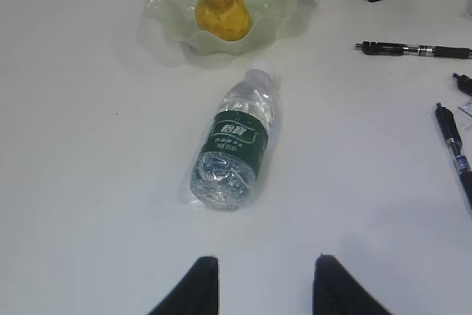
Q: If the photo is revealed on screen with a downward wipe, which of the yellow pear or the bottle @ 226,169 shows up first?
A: The yellow pear.
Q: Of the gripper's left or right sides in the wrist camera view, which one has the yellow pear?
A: Left.
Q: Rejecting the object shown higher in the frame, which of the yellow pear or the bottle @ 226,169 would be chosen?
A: The bottle.
